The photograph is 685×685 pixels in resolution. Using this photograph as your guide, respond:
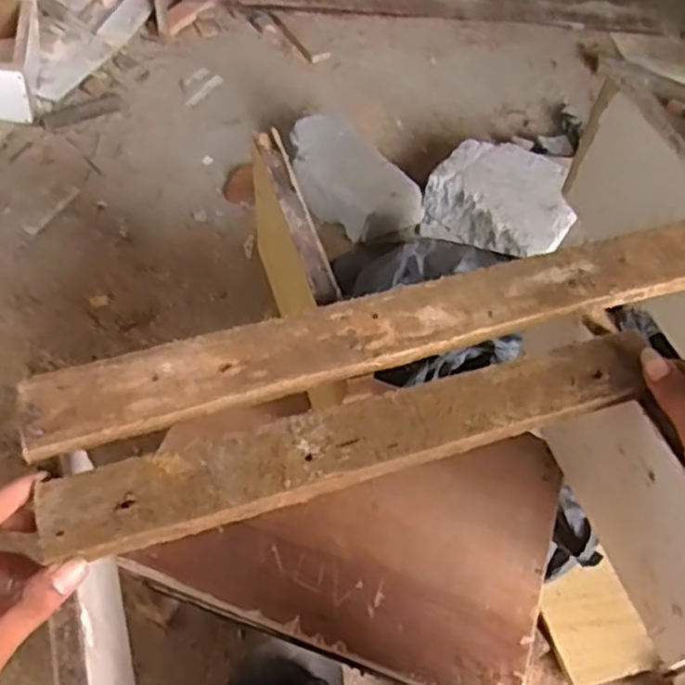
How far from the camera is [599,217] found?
0.735 m

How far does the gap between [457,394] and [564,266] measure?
5.50 inches

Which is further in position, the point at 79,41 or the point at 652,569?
the point at 79,41

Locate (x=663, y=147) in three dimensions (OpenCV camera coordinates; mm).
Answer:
(279, -170, 627)

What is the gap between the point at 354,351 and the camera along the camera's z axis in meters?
0.457

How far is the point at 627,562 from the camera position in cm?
52.3

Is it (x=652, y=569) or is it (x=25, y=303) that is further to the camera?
(x=25, y=303)

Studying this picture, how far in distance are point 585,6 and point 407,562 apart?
1.175 m

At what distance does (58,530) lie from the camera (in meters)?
0.377

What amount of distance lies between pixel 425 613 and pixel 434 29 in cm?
106.3

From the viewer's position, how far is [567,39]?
4.265 ft

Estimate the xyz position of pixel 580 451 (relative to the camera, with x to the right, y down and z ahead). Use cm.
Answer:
(18.7, 8.6, 56.6)

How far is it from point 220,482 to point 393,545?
0.205 meters

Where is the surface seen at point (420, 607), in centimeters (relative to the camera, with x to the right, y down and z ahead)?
(5.7, 19.4, 52.9)

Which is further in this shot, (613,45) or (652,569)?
(613,45)

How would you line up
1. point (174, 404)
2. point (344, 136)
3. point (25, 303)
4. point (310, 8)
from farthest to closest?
1. point (310, 8)
2. point (344, 136)
3. point (25, 303)
4. point (174, 404)

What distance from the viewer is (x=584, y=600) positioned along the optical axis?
0.731 m

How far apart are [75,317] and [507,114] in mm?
748

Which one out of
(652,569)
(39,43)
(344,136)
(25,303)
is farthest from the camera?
(39,43)

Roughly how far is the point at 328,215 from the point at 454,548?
0.578 metres

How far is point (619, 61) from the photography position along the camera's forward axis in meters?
1.244

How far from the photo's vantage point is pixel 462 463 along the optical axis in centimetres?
58.7

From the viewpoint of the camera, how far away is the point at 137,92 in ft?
3.721
